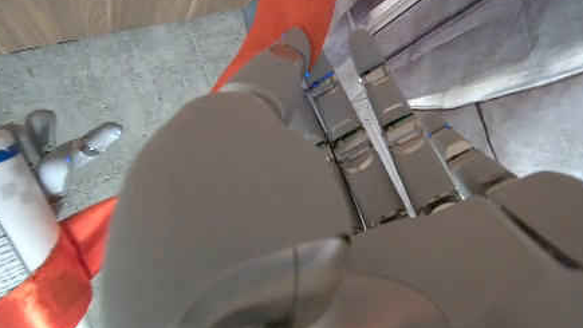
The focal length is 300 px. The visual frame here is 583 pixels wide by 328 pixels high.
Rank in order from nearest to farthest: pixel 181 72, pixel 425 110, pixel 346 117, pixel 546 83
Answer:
pixel 346 117 → pixel 546 83 → pixel 425 110 → pixel 181 72

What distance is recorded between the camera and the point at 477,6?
354 mm

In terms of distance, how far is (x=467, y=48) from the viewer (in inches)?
15.15

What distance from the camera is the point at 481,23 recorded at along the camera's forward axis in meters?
0.355

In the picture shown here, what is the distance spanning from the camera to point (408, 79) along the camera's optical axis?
507mm

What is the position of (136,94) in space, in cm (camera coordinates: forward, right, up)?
(74.9, -34.9, 15.1)

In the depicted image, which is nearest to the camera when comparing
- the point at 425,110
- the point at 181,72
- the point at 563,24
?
the point at 563,24

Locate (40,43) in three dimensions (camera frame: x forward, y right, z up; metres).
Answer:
(0.658, -0.478, 0.220)

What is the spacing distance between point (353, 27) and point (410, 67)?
6.04 inches

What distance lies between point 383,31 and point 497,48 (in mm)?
209

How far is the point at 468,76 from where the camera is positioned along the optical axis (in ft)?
1.295

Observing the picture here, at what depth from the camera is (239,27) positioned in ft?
2.829

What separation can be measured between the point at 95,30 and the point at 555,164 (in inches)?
33.86

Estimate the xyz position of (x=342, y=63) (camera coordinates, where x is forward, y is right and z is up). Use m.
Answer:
(0.652, 0.118, 0.209)

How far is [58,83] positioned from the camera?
0.692m

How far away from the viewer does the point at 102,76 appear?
0.724 meters

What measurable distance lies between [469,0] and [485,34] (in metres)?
0.049

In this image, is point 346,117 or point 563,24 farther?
point 563,24

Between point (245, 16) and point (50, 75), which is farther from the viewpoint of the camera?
point (245, 16)

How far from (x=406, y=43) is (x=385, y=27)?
5.0 centimetres

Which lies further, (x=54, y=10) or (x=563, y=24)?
(x=54, y=10)

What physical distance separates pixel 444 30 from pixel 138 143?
68.0 centimetres

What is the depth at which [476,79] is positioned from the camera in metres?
0.384
